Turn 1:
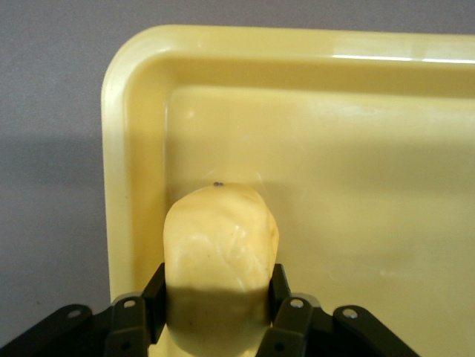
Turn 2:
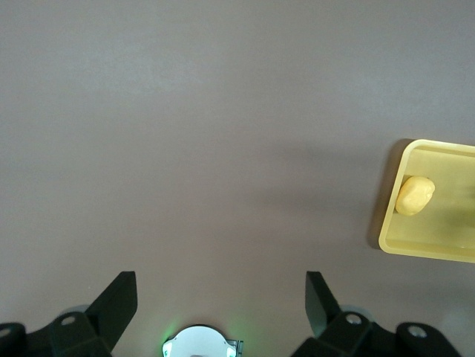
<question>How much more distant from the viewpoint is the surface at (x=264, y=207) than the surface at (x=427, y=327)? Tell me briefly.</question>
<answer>Around 54.8cm deeper.</answer>
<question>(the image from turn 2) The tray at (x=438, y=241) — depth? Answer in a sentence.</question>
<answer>It's 67.1cm away.</answer>
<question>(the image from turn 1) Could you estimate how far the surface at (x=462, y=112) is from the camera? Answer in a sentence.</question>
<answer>I'd estimate 16.5cm.</answer>
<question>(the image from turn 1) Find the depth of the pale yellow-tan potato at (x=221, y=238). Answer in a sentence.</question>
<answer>It's roughly 13.2cm from the lens.</answer>
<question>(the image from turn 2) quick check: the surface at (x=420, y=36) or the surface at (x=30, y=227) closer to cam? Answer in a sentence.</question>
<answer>The surface at (x=420, y=36) is the nearer one.</answer>
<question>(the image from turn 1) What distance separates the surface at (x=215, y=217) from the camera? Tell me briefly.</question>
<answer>Roughly 13.7cm from the viewpoint.</answer>
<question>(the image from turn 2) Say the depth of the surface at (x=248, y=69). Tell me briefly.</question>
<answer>Around 57.3cm.</answer>
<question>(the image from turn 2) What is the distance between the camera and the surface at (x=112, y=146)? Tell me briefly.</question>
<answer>Depth: 61.0cm.</answer>
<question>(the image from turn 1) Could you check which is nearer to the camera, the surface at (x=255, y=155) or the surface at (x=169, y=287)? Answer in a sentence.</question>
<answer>The surface at (x=169, y=287) is closer.</answer>
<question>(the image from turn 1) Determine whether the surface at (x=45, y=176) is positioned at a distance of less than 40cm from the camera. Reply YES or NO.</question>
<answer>YES</answer>
